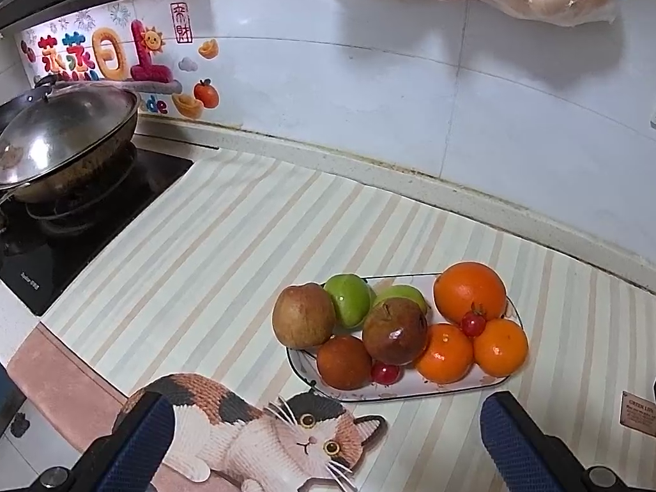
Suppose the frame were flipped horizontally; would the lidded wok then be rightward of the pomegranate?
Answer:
Yes
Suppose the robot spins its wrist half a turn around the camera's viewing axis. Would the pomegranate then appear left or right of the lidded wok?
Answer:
Left
